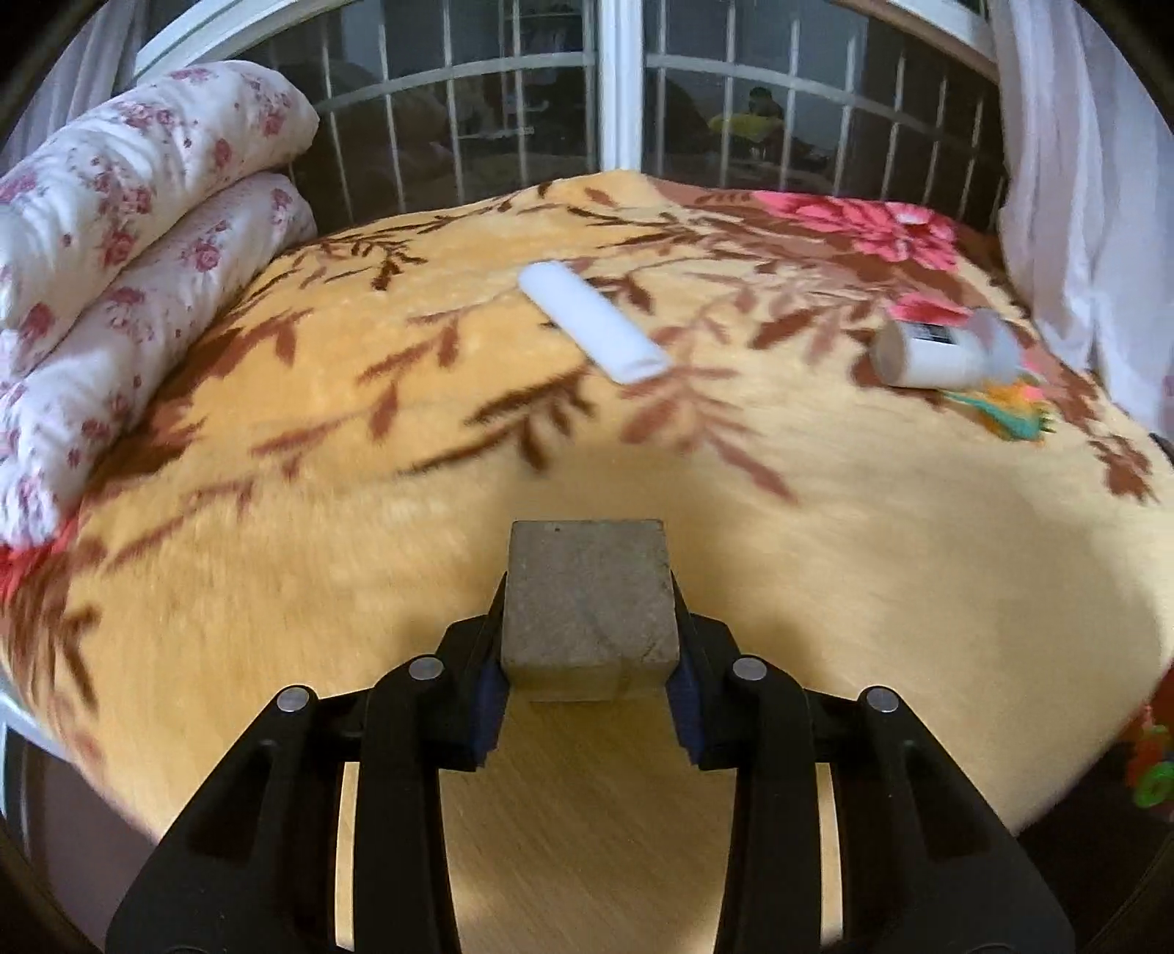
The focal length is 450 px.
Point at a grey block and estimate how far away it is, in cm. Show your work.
Pixel: (588, 627)
Endpoints: (504, 611), (673, 610)
Size in pixels = sqrt((673 - 504)^2 + (611 - 610)^2) = 169 px
Real size: about 3.4 cm
Distance = focal length * real size / size in pixels = 450 * 3.4 / 169 = 9.1 cm
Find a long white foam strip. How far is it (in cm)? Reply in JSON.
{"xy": [596, 326], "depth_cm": 24.0}
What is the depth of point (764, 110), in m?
0.518
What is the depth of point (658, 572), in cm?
9.3
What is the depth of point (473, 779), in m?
0.095
